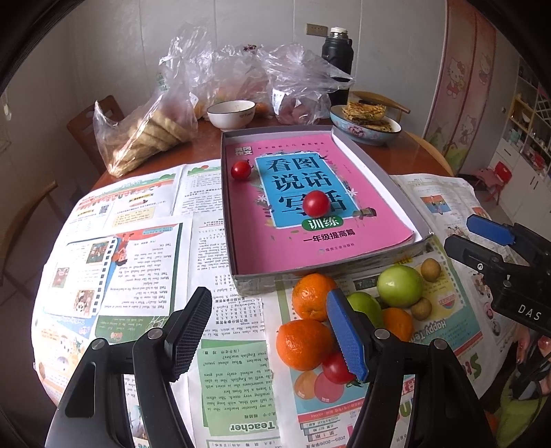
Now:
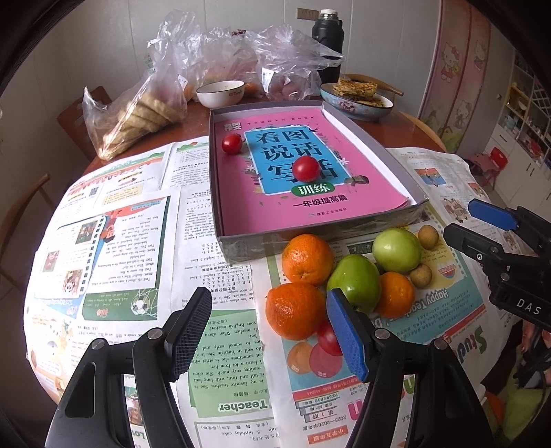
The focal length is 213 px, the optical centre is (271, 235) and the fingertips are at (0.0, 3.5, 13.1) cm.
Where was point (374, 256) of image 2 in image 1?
[378, 292]
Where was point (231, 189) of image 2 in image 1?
[243, 221]
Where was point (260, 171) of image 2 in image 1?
[271, 202]
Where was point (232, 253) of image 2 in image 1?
[245, 288]
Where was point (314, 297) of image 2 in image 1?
[321, 333]
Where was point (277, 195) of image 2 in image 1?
[287, 229]
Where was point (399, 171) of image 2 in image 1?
[405, 204]
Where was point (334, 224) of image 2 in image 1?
[342, 262]
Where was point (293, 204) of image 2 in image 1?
[303, 238]
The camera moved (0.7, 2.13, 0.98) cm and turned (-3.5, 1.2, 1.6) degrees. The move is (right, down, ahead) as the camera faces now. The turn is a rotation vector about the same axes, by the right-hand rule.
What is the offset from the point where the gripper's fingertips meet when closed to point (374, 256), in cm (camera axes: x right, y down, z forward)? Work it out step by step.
Same point in image 1: (378, 292)
Lens distortion: too large to triangulate
Depth by eye ≈ 17.7 cm
Right of the camera ≈ 9.4 cm
Down from the camera ≈ 1.9 cm
From the fingertips = (right, down, depth) - fingertips = (9.4, 1.9, 17.7) - (0.0, 3.5, 13.1) = (9.4, -1.6, 4.6) cm
If I closed now, would that point be between the fingertips? no
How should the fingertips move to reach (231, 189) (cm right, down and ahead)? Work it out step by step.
Same point in image 1: (243, 221)
Lens distortion: small
Corrected for the turn = (243, 221) rotated by (3.5, -1.2, -1.6) degrees = (238, 209)
Disparity in y = 209 - 189 = 20 px
Pixels from centre = 209 - 235 = -26 px
Depth = (focal length · move down - pixels from centre · move ahead) / disparity = (213 · 2.13 - (-26) · 0.98) / 20 = (453.69 - (-25.48)) / 20 = 479.17 / 20 = 24.0 cm
Right of the camera = (x - centre x) · depth / focal length = (231 - 271) · 24.0 / 213 = -4.5 cm
Down from the camera = (y - centre y) · depth / focal length = (189 - 235) · 24.0 / 213 = -5.2 cm
From the fingertips = (right, down, depth) - fingertips = (-4.5, -5.2, 24.0) - (0.0, 3.5, 13.1) = (-4.5, -8.7, 10.9) cm
If I closed now, would that point be between the fingertips? no
